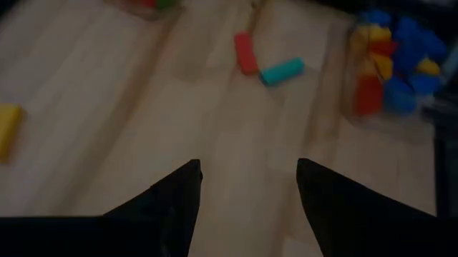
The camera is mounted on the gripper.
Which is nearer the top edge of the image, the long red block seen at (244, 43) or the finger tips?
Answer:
The long red block seen at (244, 43).
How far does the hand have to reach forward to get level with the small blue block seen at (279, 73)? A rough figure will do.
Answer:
0.28m.
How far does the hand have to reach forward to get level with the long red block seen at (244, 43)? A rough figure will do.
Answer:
0.32m.
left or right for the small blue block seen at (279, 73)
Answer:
Right.
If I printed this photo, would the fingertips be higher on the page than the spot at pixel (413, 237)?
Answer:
Yes.
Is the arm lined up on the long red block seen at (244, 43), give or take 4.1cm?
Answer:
No.
